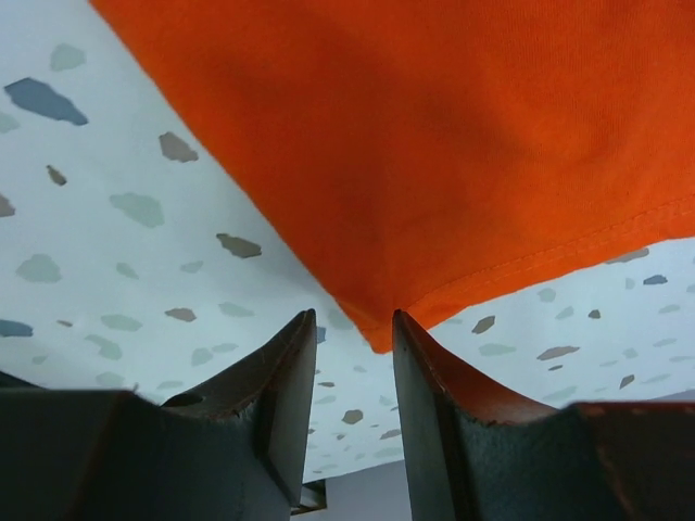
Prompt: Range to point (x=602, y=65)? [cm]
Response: 10.5 cm

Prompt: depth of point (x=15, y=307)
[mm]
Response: 150 mm

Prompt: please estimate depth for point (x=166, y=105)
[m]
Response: 0.102 m

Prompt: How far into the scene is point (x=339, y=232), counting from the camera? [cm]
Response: 13.6 cm

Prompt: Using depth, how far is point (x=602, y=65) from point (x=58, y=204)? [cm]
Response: 15.0 cm

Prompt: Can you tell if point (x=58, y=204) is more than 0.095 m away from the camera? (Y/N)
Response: Y

